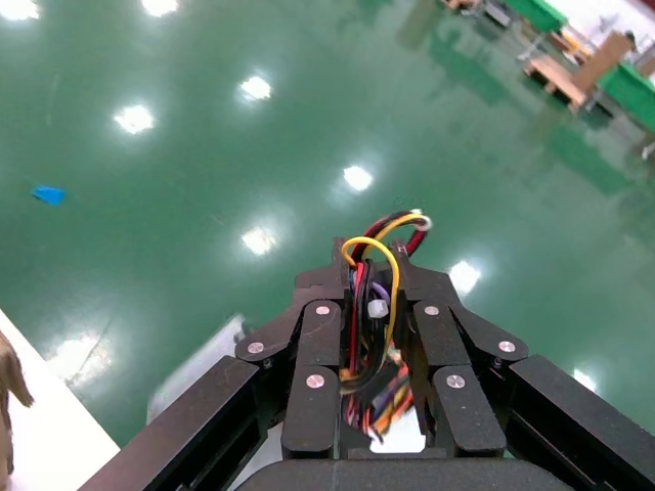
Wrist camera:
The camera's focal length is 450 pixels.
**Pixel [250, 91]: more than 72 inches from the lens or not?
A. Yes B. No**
A

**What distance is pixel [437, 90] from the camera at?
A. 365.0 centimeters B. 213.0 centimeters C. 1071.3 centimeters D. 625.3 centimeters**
A

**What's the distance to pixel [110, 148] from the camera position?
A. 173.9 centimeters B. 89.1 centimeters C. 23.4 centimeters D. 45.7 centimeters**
A

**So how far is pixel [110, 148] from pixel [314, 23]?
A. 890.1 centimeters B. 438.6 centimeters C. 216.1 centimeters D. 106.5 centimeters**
C

